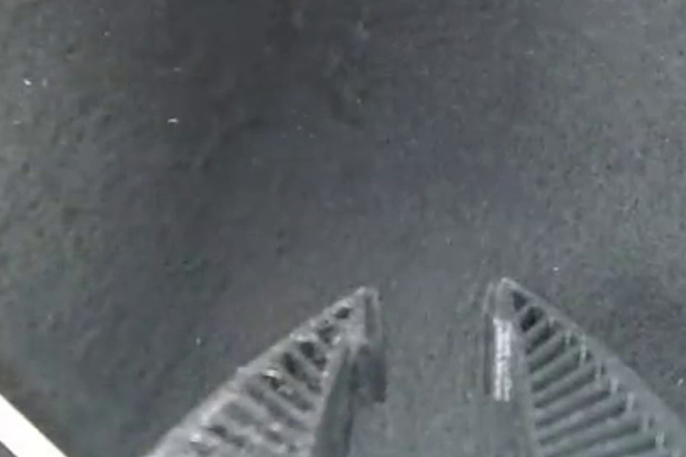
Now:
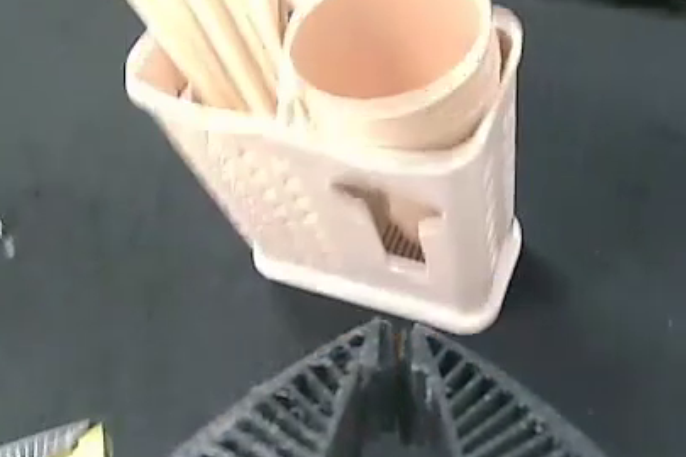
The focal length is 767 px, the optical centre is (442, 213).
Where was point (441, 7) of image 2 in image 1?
out of view
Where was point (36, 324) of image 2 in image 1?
out of view
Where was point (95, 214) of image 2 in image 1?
out of view
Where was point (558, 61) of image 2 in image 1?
out of view
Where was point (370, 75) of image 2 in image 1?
out of view
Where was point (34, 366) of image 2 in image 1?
out of view
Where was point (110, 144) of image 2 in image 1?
out of view
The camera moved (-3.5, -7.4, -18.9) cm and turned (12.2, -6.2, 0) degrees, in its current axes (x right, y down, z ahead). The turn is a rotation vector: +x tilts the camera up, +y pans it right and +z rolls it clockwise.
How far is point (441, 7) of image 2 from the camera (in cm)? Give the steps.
Match in image 1: out of view, so can't triangulate
Depth by eye ~ 27.9 cm
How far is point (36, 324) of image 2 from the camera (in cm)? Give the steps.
Match in image 1: out of view, so can't triangulate
Depth by eye ~ 42.1 cm
